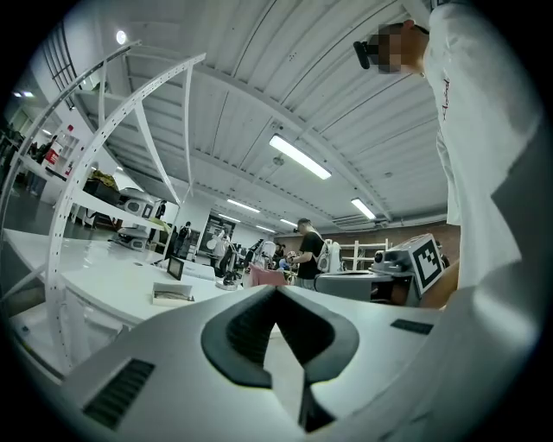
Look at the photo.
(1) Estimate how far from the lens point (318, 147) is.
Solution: About 174.3 centimeters
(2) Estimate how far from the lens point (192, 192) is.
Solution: About 440.2 centimeters
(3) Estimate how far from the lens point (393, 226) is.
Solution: About 327.5 centimeters
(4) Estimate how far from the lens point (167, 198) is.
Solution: About 148.8 centimeters
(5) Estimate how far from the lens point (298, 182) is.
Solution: About 311.9 centimeters
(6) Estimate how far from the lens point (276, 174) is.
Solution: About 300.6 centimeters
